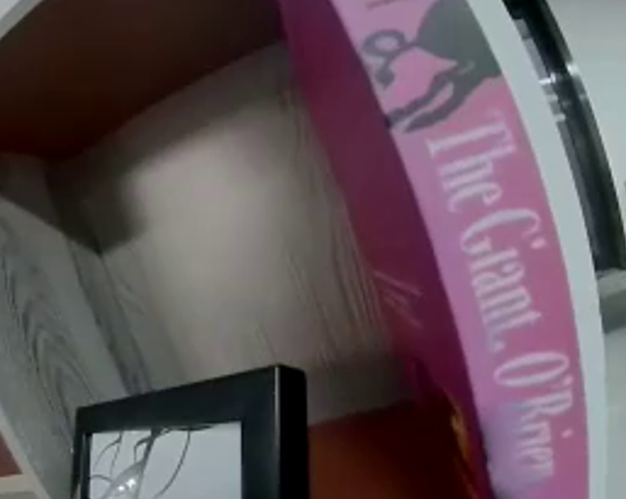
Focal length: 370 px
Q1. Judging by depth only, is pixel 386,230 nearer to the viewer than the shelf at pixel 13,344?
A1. yes

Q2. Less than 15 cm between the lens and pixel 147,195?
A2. no

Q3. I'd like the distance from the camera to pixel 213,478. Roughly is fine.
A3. around 10 cm

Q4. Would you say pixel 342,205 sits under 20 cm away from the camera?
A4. no

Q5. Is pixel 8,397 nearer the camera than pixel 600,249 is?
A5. yes

